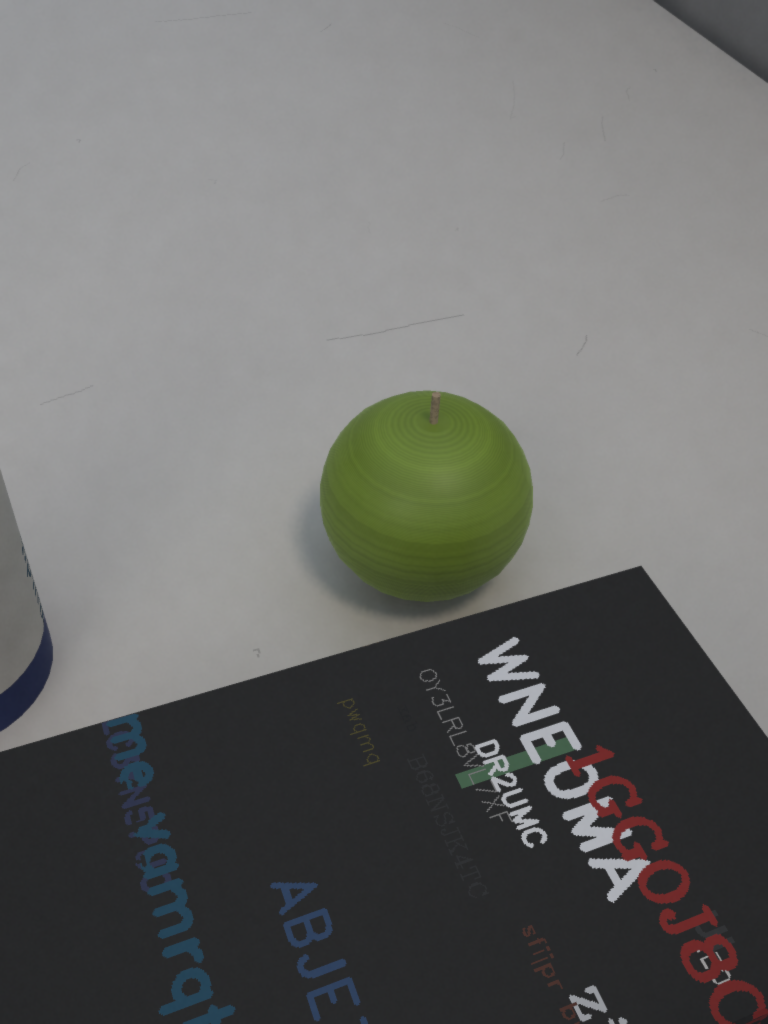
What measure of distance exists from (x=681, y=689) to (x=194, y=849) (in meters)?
0.114

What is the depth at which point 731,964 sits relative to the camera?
0.196m

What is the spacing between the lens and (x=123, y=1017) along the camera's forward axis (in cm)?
18.5

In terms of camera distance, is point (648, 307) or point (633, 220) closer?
point (648, 307)

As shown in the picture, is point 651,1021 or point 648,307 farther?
point 648,307

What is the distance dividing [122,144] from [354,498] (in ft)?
1.071

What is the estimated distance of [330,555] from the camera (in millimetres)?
348

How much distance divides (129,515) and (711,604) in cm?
19.6

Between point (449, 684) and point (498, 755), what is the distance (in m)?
0.021

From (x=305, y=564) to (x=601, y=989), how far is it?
0.180 meters

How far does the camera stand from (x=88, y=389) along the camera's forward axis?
0.402m

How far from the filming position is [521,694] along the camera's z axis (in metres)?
0.237

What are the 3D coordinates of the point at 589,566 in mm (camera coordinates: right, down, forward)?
(69, 18, 349)

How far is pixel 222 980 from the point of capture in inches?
7.49

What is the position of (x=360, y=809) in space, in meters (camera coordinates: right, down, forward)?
(-0.005, 0.061, 0.215)

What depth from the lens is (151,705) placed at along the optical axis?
0.998 ft

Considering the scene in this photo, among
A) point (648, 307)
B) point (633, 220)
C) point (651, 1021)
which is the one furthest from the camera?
point (633, 220)

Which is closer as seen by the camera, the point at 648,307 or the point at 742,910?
the point at 742,910

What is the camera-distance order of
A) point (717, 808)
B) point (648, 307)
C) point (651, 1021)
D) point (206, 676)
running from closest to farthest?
point (651, 1021) → point (717, 808) → point (206, 676) → point (648, 307)

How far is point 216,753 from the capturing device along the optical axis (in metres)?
0.223

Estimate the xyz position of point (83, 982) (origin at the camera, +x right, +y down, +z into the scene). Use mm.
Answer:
(-54, 85, 189)

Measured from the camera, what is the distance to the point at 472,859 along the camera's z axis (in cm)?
20.9

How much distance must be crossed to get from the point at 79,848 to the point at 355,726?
0.202 ft
